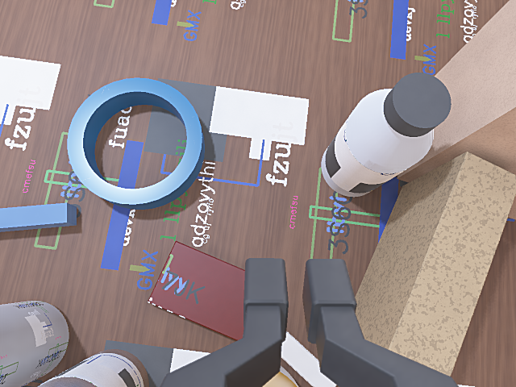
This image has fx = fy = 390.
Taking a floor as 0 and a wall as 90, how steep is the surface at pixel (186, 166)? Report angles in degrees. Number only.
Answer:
0
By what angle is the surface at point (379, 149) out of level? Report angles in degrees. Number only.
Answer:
64
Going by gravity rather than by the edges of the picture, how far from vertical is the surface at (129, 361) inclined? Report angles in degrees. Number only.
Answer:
0
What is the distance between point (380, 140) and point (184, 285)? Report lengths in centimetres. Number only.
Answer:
16.8
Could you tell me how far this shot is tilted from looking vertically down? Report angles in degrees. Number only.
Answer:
12
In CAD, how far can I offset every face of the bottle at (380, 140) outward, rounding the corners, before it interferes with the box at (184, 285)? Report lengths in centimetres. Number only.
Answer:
8.7
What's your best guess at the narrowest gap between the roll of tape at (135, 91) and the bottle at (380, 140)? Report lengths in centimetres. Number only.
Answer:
9.5
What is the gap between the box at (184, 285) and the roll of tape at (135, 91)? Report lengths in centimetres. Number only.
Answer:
3.1
